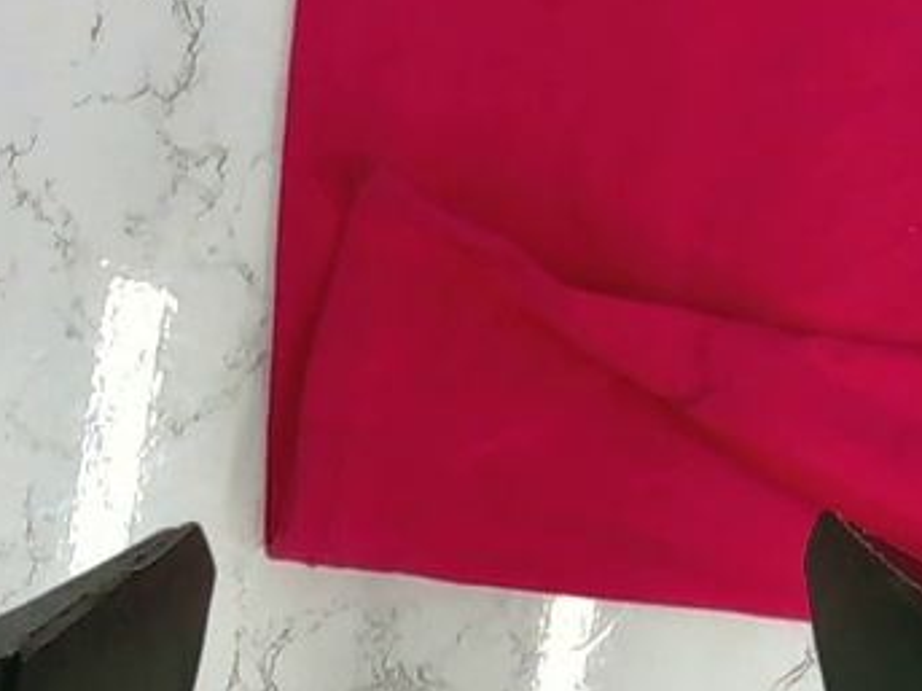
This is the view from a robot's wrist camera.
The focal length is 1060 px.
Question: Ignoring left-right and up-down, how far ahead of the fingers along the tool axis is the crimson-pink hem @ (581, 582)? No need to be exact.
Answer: 9 cm

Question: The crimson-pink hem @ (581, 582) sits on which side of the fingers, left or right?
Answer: right

